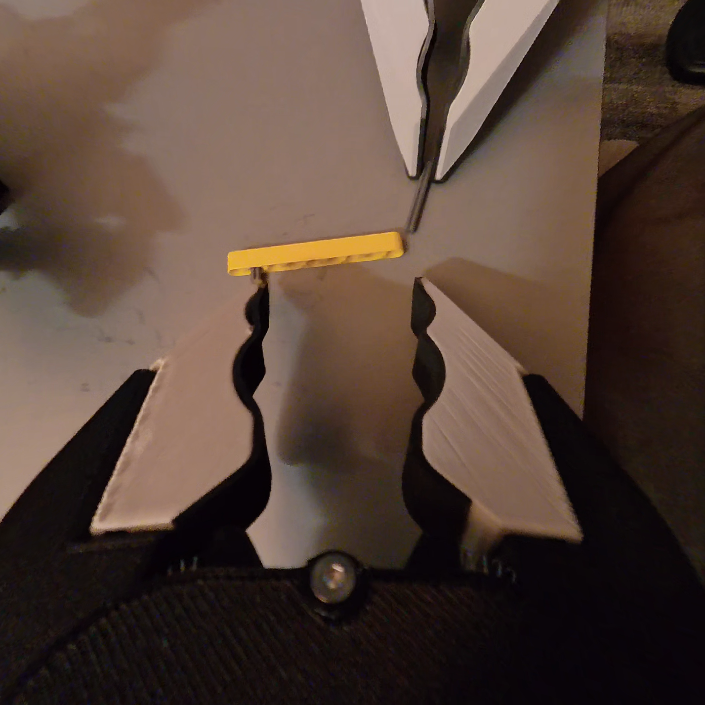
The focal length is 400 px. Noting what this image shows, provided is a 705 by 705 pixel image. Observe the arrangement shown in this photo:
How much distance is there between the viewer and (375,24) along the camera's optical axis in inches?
5.18

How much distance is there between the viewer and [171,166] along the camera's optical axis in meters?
0.178

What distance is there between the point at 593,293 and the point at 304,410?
0.131m

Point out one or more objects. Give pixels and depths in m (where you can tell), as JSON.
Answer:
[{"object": "short dark pin", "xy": [259, 274]}, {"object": "grey table", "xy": [174, 109], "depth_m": 0.185}, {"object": "yellow beam", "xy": [317, 252], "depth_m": 0.158}]

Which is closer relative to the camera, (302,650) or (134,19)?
(302,650)

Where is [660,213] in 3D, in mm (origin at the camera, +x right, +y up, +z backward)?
(136, 63, -178)

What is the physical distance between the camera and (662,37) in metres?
0.996

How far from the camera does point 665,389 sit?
0.476ft

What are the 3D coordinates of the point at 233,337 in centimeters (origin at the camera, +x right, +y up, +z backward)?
(-3.1, 0.4, -10.3)

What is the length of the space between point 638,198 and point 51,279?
27.3cm

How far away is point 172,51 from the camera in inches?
7.55

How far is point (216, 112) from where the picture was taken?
0.182 meters

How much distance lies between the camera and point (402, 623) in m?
0.050

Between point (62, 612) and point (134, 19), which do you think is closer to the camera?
point (62, 612)

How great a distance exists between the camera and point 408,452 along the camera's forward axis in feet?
0.282

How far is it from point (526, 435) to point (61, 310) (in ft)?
0.610

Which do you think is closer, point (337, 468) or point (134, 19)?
point (337, 468)

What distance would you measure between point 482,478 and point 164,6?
0.274 meters
